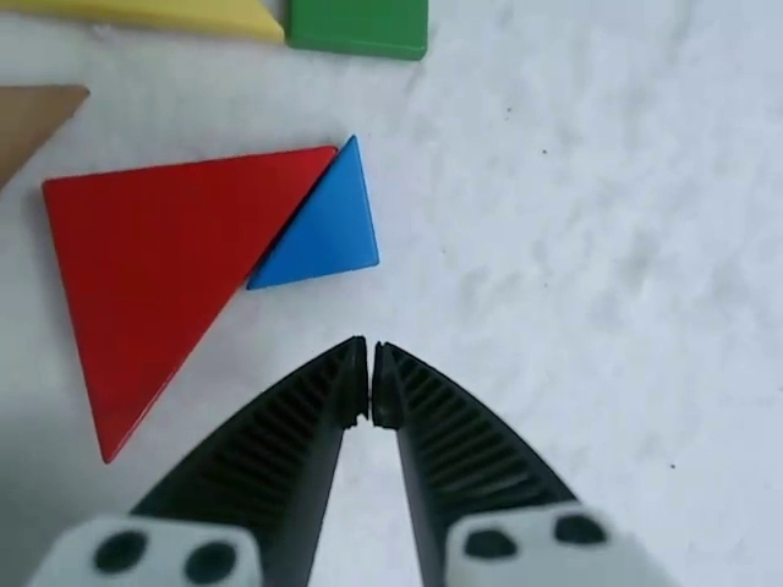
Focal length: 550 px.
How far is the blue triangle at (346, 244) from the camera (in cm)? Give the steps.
True span ~ 3.3 cm
Edge pixels: (298, 210), (375, 264)
Span in the image = sqrt((375 - 298)**2 + (264 - 210)**2) = 94 px
Depth = focal length * true span / span in the image = 550 * 3.3 / 94 = 19.3 cm
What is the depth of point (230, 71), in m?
0.20
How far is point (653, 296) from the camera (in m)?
0.24
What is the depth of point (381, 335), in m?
0.21
